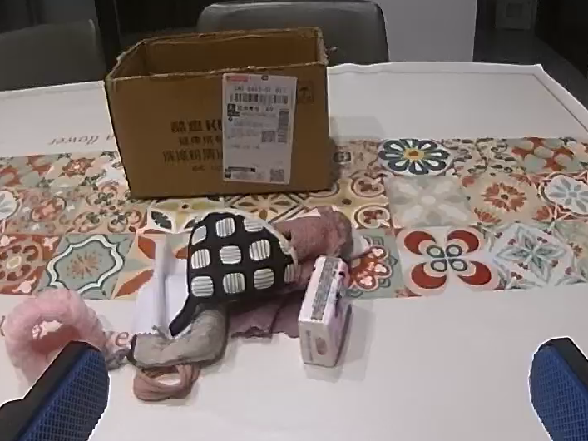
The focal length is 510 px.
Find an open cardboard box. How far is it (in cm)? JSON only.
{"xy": [222, 135], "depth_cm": 53.1}
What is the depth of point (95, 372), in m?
0.103
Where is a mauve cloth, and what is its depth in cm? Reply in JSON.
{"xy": [322, 235], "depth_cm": 45.7}
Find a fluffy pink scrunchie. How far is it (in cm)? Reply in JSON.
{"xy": [51, 324], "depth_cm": 36.3}
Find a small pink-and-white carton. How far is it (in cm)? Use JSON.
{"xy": [322, 324], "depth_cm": 35.5}
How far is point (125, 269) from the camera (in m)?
0.481
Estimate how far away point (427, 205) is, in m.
0.554
